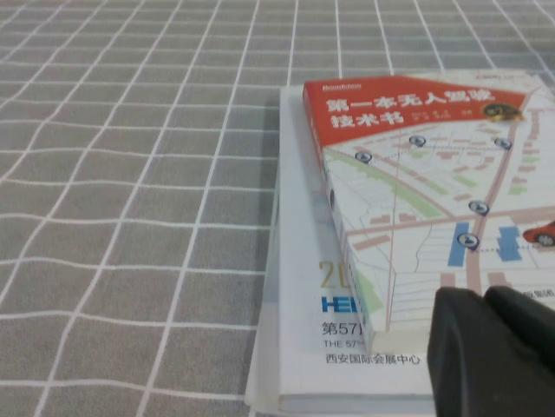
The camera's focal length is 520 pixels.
1. Camera-wise, the spot at x=47, y=91 or the map-cover book located at x=416, y=174, which is closer?
The map-cover book located at x=416, y=174
2. Quick sanity check: the spot at x=538, y=275 more than 60 centimeters out from the camera?
No
3. Distance of the spot at x=444, y=298 from the lens?
Roughly 10.9 centimeters
